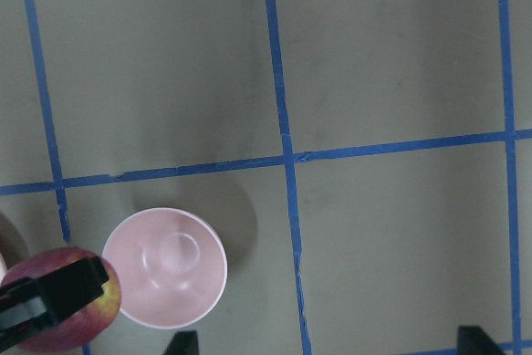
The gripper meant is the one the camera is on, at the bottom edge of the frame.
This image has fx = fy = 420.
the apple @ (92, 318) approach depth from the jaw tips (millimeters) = 157
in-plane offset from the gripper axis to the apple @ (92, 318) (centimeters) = left: 16.8, then down: 6.1
